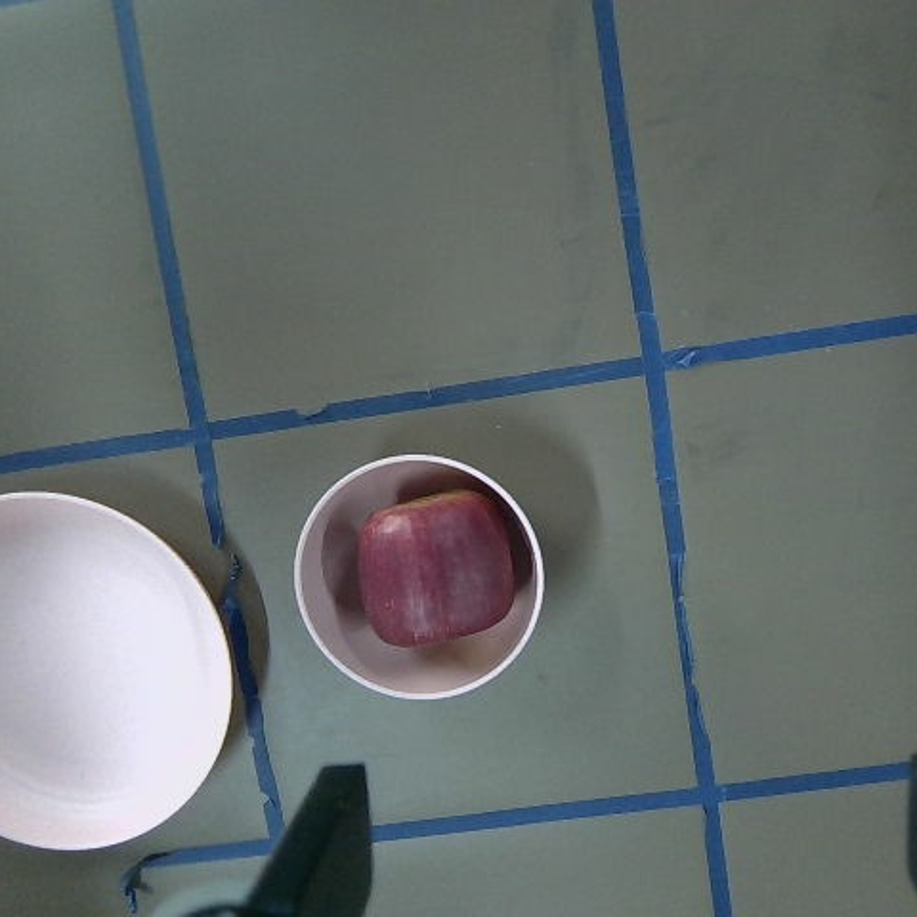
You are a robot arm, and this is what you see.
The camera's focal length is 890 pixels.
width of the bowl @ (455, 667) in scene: 12.1cm.
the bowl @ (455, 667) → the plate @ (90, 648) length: 21.0cm.
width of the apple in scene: 7.1cm.
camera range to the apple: 40.8cm.
